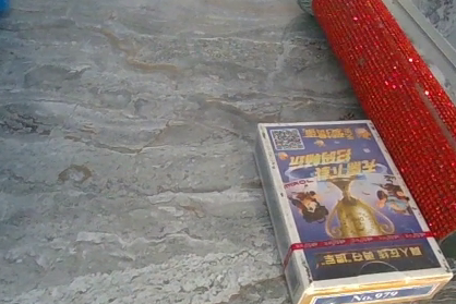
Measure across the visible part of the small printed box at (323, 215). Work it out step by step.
Physical span ≈ 6.2 cm
Edges: (274, 228), (410, 194)
Span in pixels = √((410 − 274)² + (228 − 194)²) = 140 px
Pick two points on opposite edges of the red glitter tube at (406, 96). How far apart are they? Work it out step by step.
Physical span ≈ 3.5 cm
Edges: (370, 117), (435, 80)
Span in pixels = √((435 − 370)² + (117 − 80)²) = 75 px
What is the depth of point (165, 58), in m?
0.265
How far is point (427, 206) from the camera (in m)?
0.178
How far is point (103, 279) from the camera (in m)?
0.168
